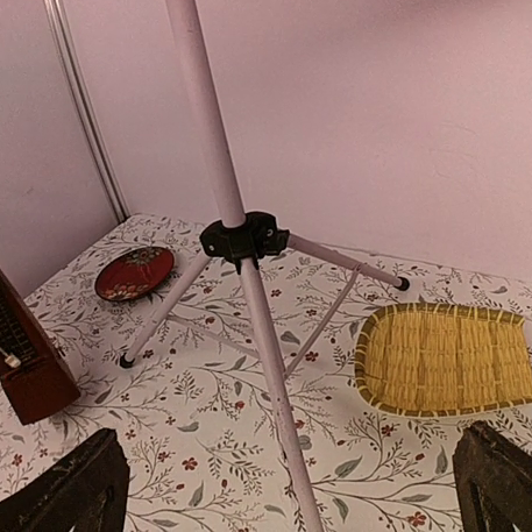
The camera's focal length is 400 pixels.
left/right shift for the tripod leg at <199, 263>: 75 millimeters to the left
tool tip to the tripod leg at <199, 263> along axis: 239 millimeters
